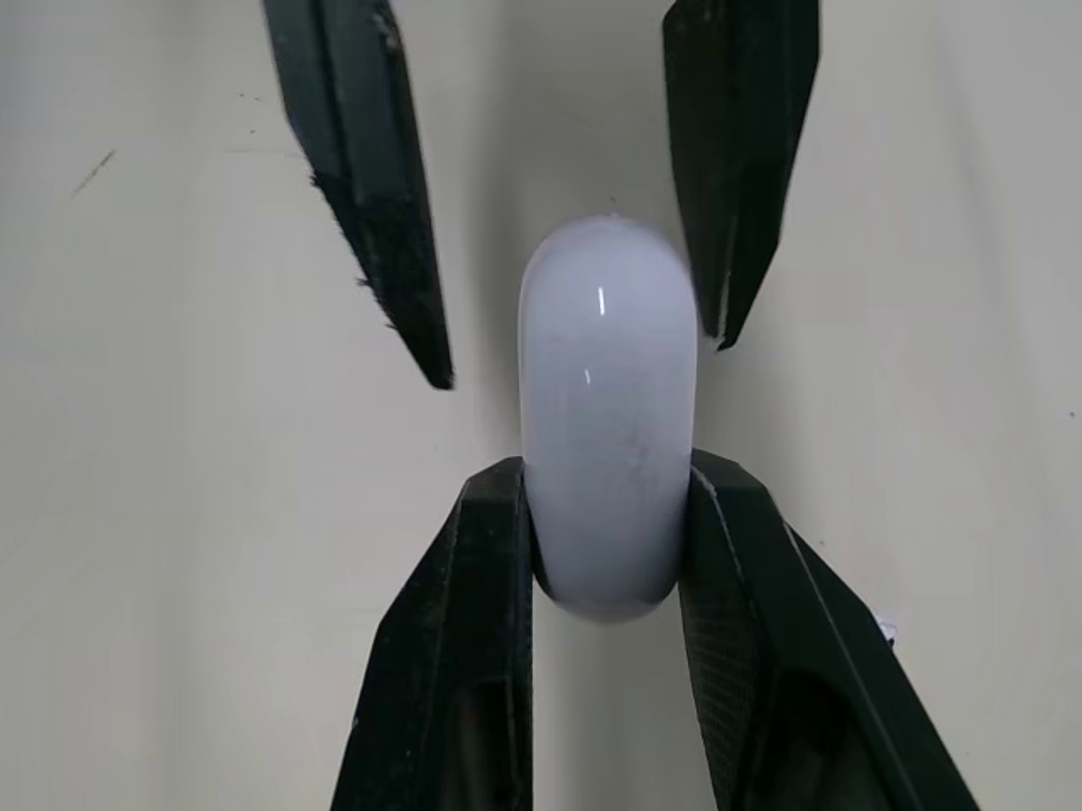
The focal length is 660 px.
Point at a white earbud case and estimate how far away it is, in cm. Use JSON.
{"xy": [609, 423], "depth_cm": 7.3}
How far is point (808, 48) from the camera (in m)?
0.086
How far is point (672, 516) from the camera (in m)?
0.079
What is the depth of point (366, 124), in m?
0.079
